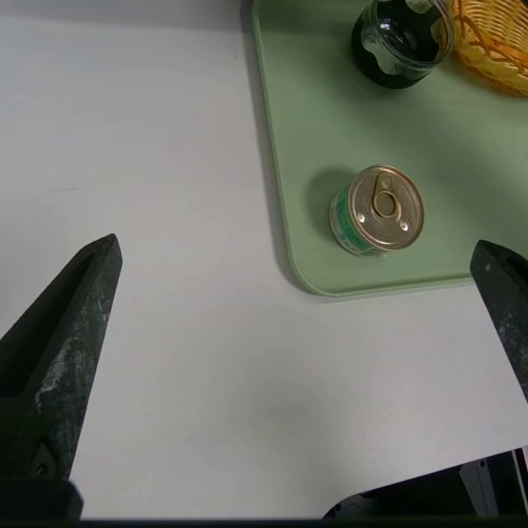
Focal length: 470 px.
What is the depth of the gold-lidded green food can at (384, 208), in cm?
36.0
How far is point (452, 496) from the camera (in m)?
0.448
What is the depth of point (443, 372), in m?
0.381
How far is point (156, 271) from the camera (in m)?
0.326
